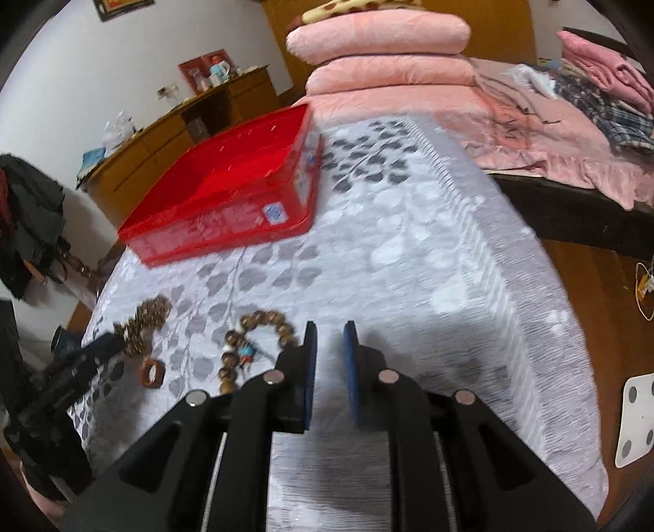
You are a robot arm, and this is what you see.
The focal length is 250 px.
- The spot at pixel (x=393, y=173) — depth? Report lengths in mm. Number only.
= 251
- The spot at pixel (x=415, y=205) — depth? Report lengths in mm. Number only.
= 210
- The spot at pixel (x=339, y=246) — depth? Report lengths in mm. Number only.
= 204
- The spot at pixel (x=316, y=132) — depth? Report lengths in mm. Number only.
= 306
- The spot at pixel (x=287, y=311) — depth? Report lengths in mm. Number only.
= 178
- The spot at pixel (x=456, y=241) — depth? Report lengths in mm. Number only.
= 174
